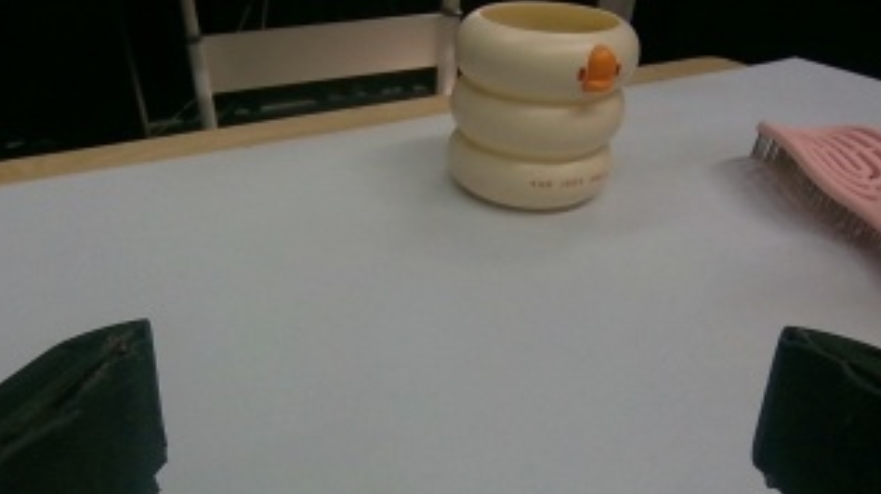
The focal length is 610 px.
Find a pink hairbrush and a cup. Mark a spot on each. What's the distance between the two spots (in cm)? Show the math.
Pink hairbrush: at (860, 174), depth ~ 34.4 cm
Cup: at (547, 54), depth ~ 30.8 cm
Offset across the image ~ 19.5 cm
Depth offset = 34.4 - 30.8 = 3.6 cm
Straight-line distance = sqrt(offset across the image**2 + depth offset**2) = sqrt(19.5**2 + 3.6**2) = 19.8 cm
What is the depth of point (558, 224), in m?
0.353
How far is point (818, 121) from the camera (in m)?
0.492
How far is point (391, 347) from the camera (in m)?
0.265
